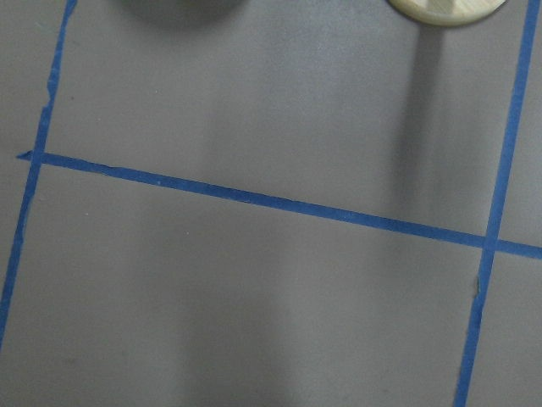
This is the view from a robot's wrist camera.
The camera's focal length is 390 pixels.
- Please tell me the depth of the spot at pixel (369,73) as seen from the camera. (Unit: inches)
- It's about 13.3 in away.
- Work out how far the spot at pixel (369,73) is from the spot at pixel (424,309). (Unit: inches)
- About 8.1 in apart.
- How far off is the spot at pixel (156,368) from whoever took this picture in inches?
- 13.4 in, roughly.
- what is distance of the spot at pixel (239,272) to the camera
(Unit: inches)
- Its depth is about 13.3 in.
- Is distance camera to the spot at pixel (183,60) smaller than 20 in?
- yes
